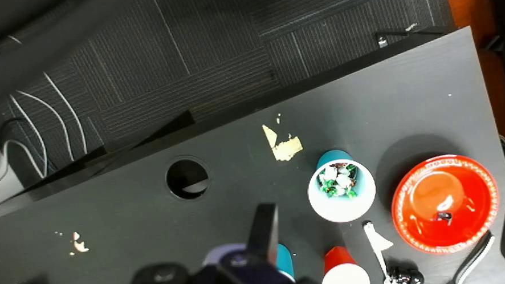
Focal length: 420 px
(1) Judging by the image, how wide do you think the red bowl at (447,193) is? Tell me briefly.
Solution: roughly 17.9 cm
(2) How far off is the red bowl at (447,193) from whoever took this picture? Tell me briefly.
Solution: Estimated at 75.4 cm.
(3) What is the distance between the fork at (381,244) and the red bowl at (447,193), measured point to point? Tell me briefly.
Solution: My estimate is 15.1 cm.
